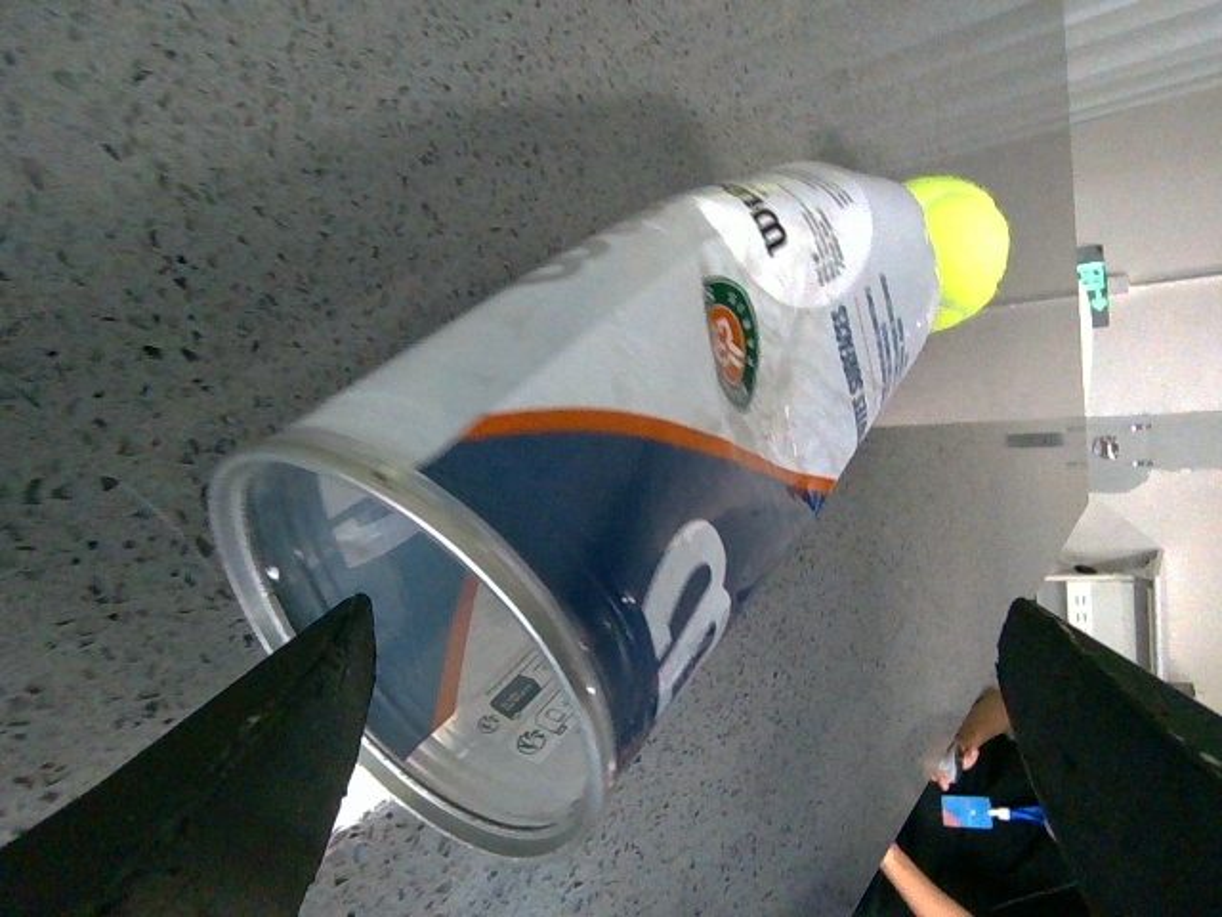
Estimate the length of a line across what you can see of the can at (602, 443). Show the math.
True size ≈ 7.0 cm
Edge pixels: (508, 290), (722, 636)
Size in the image = sqrt((722 - 508)^2 + (636 - 290)^2) = 407 px
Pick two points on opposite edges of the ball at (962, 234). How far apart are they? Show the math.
True size ≈ 5.8 cm
Edge pixels: (952, 175), (977, 311)
Size in the image = sqrt((977 - 952)^2 + (311 - 175)^2) = 138 px
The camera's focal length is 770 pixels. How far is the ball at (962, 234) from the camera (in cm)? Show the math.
Distance = focal length * true size / size in the image = 770 * 5.8 / 138 = 32.4 cm
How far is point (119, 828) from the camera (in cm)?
6.1
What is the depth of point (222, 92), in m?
0.13
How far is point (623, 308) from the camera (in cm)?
12.8
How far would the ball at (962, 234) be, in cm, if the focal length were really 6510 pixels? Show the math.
Distance = focal length * true size / size in the image = 6510 * 5.8 / 138 = 273.6 cm
